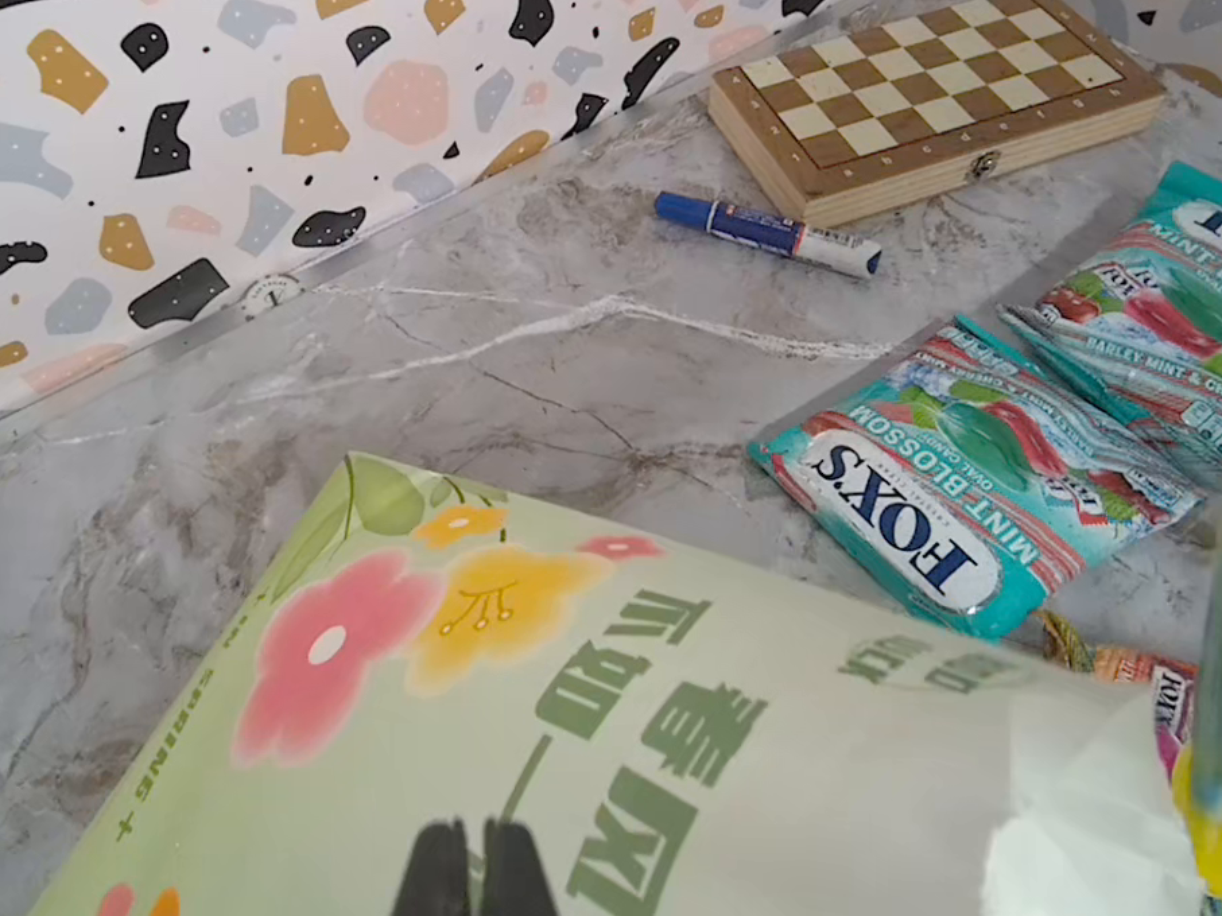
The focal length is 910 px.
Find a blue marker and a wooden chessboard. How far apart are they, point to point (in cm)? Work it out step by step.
Blue marker: pixel (751, 228), depth ≈ 52.4 cm
Wooden chessboard: pixel (922, 104), depth ≈ 55.2 cm
Difference across the image ≈ 13.5 cm
Depth difference = 55.2 - 52.4 = 2.8 cm
Straight-line distance = sqrt(difference across the image^2 + depth difference^2) = sqrt(13.5^2 + 2.8^2) = 13.8 cm
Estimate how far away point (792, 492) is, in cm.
43.1
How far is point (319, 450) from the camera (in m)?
0.48
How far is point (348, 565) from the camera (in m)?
0.27
